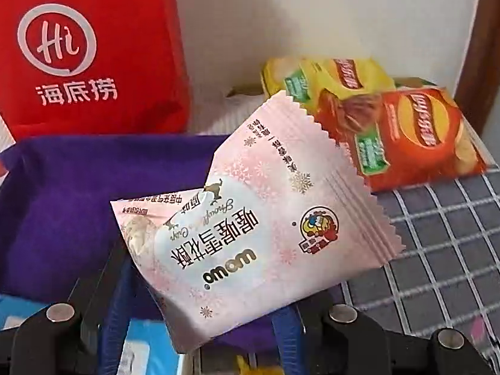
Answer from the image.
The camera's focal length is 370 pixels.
Depth-wise, of the red paper bag @ x=62, y=6 and the pink packet @ x=283, y=221, the nearer is the pink packet.
The pink packet @ x=283, y=221 has a width of 0.04 m.
The red paper bag @ x=62, y=6 and the pink packet @ x=283, y=221 sit about 0.31 m from each other.
